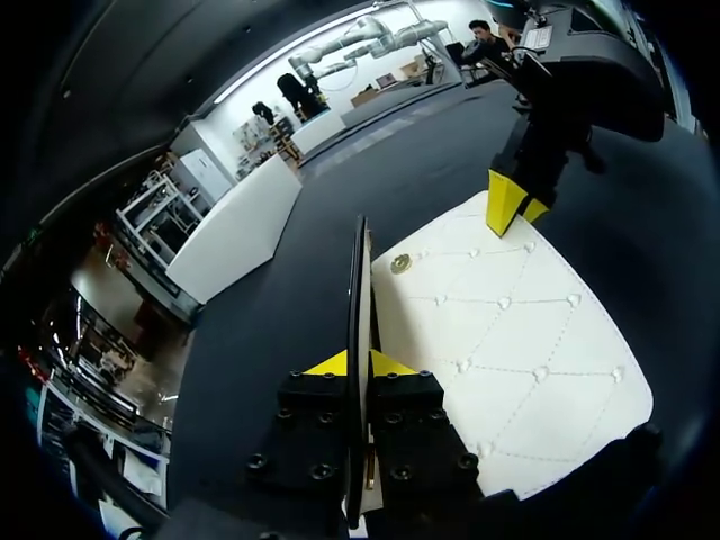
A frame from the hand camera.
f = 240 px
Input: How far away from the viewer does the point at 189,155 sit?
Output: 344 cm.
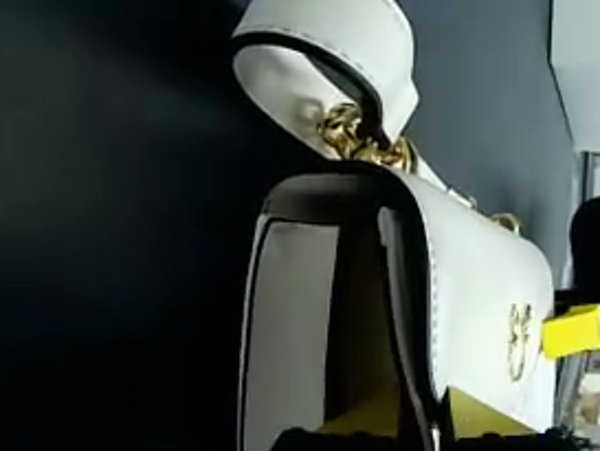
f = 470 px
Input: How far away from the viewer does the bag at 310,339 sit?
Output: 12 cm.
